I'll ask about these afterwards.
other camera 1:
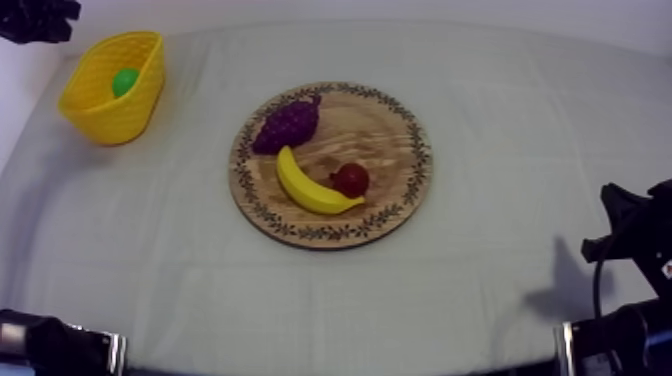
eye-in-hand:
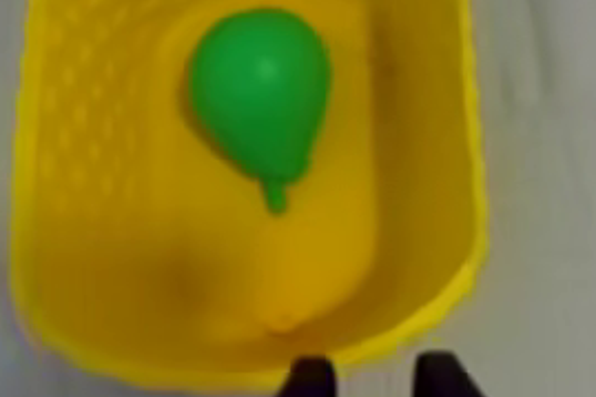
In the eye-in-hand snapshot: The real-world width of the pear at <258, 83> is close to 3 in.
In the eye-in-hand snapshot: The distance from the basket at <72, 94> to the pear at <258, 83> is 3 in.
